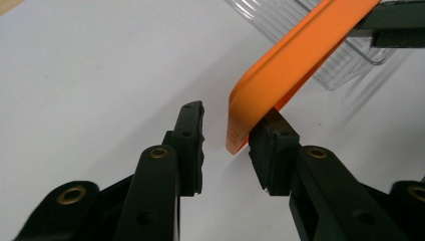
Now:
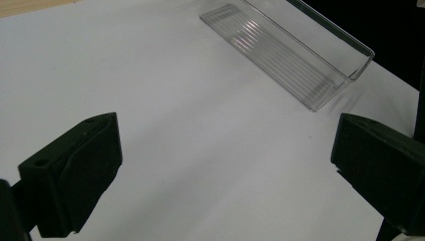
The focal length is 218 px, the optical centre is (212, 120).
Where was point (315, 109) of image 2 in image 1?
[332, 87]
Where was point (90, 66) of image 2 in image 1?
[78, 68]
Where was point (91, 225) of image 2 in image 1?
hidden
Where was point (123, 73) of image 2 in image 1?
[111, 71]
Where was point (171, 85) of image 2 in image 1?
[160, 78]
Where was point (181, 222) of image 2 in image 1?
hidden
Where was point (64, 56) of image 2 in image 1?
[53, 60]
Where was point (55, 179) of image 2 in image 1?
on the gripper
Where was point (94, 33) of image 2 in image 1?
[77, 24]
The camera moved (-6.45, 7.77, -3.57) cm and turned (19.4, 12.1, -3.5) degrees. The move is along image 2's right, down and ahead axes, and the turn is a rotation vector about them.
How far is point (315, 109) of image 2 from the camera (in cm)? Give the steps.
In image 1: (332, 87)
Lens distortion: small
With the camera's turn undone = (332, 87) rotated by (-19.4, -12.1, 3.5) degrees = (278, 167)
Disparity in y = 167 - 109 = 58 px
Pixels from centre = 167 - 120 = 47 px
Depth = (focal length * move down - pixels from centre * move ahead) / disparity = (218 * 7.77 - 47 * (-3.57)) / 58 = (1693.86 - (-167.79)) / 58 = 1861.65 / 58 = 32.1 cm
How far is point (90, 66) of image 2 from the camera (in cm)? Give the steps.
In image 1: (78, 68)
Lens distortion: small
With the camera's turn undone = (78, 68) rotated by (-19.4, -12.1, 3.5) degrees = (12, 130)
Disparity in x = 12 - 90 = -78 px
Pixels from centre = 12 - 212 = -200 px
Depth = (focal length * move right - pixels from centre * move ahead) / disparity = (218 * (-6.45) - (-200) * (-3.57)) / (-78) = (-1406.1 - 714) / (-78) = -2120.1 / (-78) = 27.2 cm
